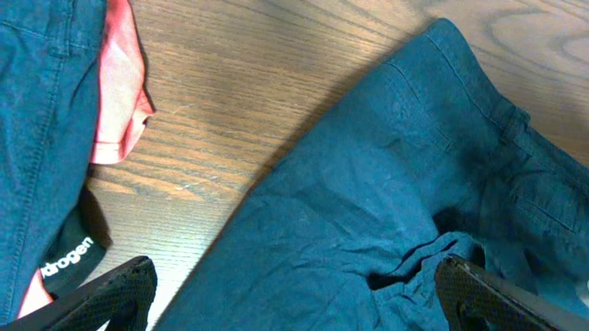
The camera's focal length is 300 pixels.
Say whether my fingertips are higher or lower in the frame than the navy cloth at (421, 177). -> Lower.
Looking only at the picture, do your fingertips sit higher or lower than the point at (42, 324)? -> Higher.
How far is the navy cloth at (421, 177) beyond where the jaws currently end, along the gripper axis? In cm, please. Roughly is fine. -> Approximately 21 centimeters.
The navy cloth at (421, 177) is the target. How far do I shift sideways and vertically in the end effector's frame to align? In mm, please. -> Right 136 millimeters and down 82 millimeters.
